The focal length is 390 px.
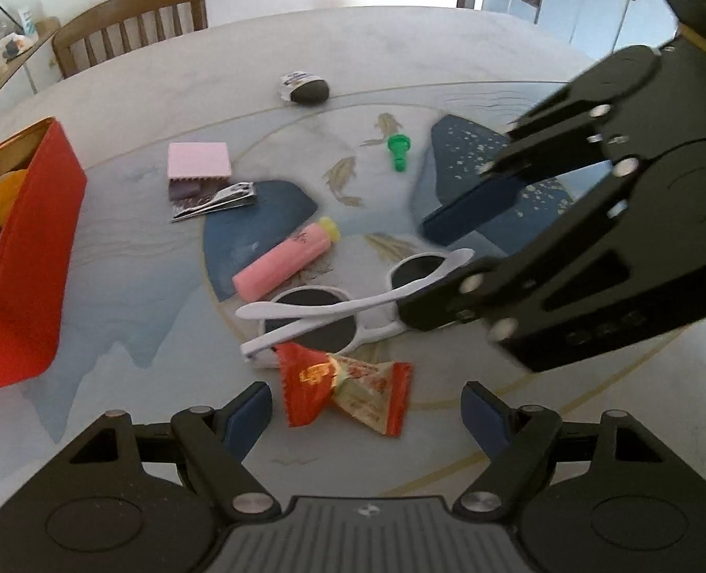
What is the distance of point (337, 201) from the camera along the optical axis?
0.759ft

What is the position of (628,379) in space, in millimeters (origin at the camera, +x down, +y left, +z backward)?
(48, -145, -163)

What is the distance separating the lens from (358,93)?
31.0 cm

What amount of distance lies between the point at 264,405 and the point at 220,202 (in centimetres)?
14.0

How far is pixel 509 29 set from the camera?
1.506 ft

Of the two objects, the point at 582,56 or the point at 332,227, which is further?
the point at 582,56

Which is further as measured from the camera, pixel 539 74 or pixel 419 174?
pixel 539 74

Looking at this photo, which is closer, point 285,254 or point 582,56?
point 285,254

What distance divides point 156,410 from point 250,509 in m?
0.126

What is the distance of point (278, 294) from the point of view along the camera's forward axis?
0.192 metres

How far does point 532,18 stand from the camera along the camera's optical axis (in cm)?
195.7

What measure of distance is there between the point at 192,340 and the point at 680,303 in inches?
7.48

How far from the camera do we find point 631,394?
159 millimetres

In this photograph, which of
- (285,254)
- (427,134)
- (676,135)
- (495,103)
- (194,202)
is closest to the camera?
(676,135)

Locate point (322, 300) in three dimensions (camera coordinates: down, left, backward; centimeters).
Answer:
(0.7, 1.5, -18.5)

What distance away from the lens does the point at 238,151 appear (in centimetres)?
26.2

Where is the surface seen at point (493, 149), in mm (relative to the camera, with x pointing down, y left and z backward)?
(-104, -105, -267)

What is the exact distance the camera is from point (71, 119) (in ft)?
1.053

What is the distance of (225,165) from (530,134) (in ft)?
0.604

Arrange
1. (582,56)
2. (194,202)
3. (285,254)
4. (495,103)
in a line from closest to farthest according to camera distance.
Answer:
(285,254) < (194,202) < (495,103) < (582,56)

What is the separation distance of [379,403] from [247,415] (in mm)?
56

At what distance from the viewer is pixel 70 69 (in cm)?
73.9

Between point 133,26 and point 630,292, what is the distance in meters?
1.215
